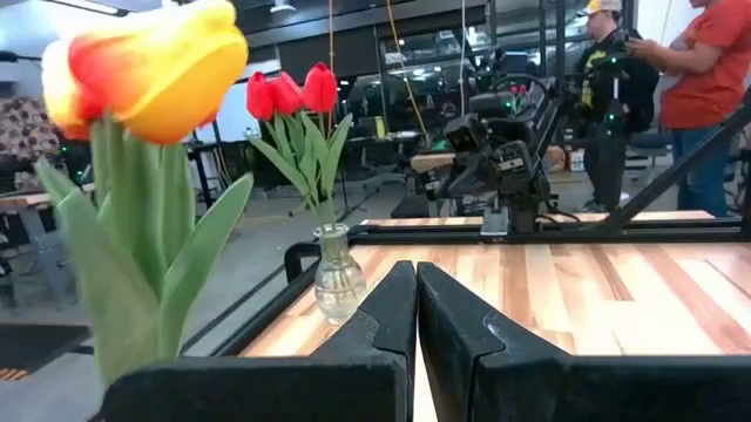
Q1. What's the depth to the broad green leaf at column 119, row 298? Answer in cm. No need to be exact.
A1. 11 centimetres.

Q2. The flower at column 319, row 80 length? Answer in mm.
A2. 51 millimetres.

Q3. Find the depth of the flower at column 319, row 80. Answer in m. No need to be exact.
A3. 0.40 metres.

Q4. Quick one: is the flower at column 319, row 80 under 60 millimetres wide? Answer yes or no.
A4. Yes.

